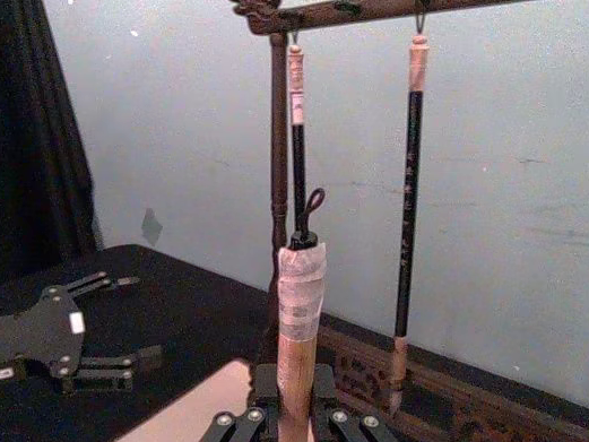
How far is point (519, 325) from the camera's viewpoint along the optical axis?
1.422 ft

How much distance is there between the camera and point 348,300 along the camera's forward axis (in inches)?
22.00

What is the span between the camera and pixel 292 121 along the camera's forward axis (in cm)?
30.0

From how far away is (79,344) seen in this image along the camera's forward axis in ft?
1.015

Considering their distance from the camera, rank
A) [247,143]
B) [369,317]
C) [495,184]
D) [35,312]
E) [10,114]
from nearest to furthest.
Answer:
[35,312] < [495,184] < [369,317] < [247,143] < [10,114]

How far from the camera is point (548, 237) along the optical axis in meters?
0.397

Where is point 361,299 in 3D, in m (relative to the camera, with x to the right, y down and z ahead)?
(0.081, 0.096, 0.547)

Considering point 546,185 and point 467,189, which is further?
point 467,189

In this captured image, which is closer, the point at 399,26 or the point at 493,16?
the point at 493,16

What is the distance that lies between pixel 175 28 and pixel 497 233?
0.488 meters

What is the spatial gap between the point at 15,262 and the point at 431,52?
84.5cm

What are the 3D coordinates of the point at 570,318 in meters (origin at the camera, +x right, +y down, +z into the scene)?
(0.246, 0.087, 0.404)

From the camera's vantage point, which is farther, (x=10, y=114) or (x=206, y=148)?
(x=10, y=114)

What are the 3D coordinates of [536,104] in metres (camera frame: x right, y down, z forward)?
(0.197, -0.095, 0.375)

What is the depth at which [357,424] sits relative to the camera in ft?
0.426

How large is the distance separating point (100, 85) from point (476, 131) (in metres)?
0.641

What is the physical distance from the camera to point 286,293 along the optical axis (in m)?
0.125

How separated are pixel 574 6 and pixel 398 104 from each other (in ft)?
0.512

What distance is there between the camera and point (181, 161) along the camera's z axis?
0.692 metres

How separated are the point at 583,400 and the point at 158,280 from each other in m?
0.556

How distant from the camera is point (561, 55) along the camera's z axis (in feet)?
1.167

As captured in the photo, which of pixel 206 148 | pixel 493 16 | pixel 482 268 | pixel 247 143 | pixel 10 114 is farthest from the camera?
pixel 10 114

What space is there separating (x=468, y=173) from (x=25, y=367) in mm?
402
